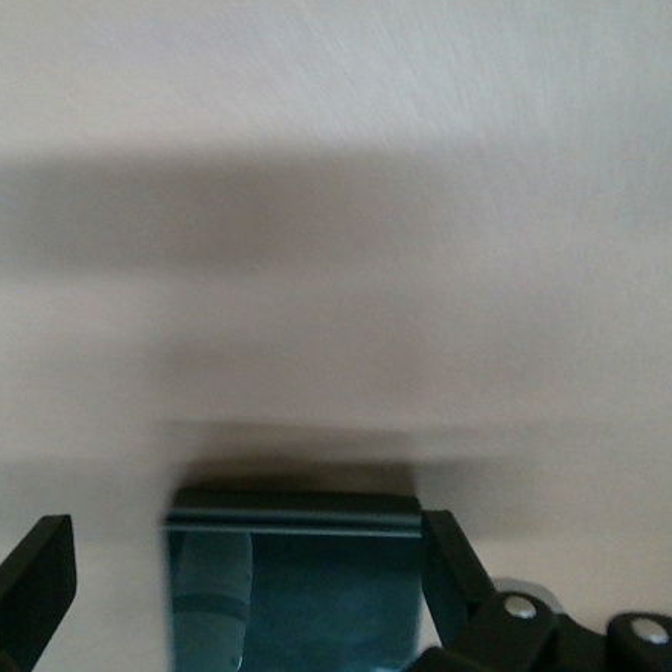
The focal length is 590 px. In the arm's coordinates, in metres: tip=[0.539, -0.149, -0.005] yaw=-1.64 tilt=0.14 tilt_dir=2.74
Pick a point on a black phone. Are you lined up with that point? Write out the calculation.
Black phone: pixel (314, 590)
Where the gripper would land: (248, 523)
Gap right in the picture: about 0.018 m
Gap up in the picture: about -0.015 m
Picture right, in the arm's axes = (cos(yaw), sin(yaw)) = (cos(-1.64), sin(-1.64)) = (-0.069, -0.998)
Picture up, in the arm's axes = (-sin(yaw), cos(yaw)) = (0.998, -0.069)
Move = gap right * picture right + gap up * picture up = 0.018 * (-0.069, -0.998) + (-0.015) * (0.998, -0.069) = (-0.016, -0.017) m
New position = tip + move = (0.539, -0.149) + (-0.016, -0.017) = (0.523, -0.166) m
Distance to move = sqrt((-0.016)^2 + (-0.017)^2) = 0.023 m
Lined up (within 0.02 m)? 0.023 >= 0.02, so no
